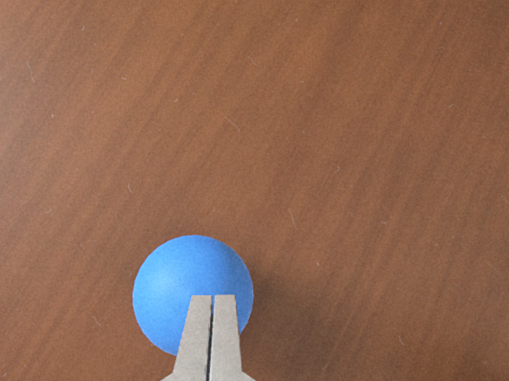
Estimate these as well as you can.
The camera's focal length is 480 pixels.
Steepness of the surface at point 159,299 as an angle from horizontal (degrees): 29 degrees
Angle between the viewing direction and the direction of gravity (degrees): 12 degrees
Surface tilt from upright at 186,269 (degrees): 67 degrees
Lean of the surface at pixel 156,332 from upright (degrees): 38 degrees
